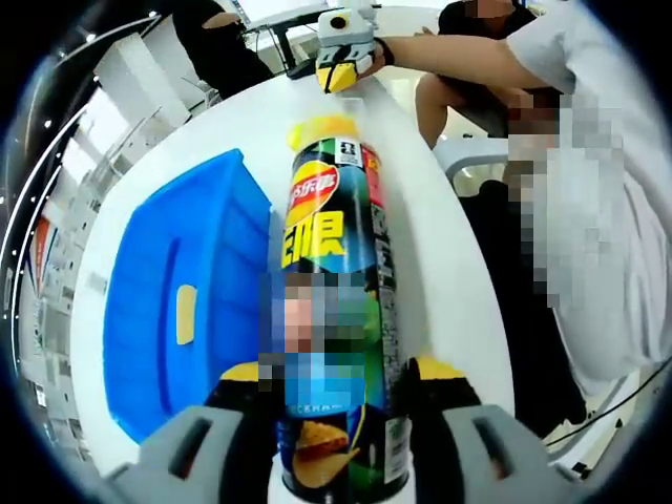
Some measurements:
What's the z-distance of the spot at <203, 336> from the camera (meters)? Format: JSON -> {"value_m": 0.084}
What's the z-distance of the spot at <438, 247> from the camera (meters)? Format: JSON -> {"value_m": 0.157}
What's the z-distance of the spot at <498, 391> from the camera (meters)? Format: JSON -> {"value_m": 0.103}
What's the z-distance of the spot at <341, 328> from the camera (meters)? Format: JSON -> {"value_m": 0.077}
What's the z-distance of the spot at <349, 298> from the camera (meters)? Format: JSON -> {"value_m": 0.081}
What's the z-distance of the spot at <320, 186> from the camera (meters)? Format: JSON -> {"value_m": 0.110}
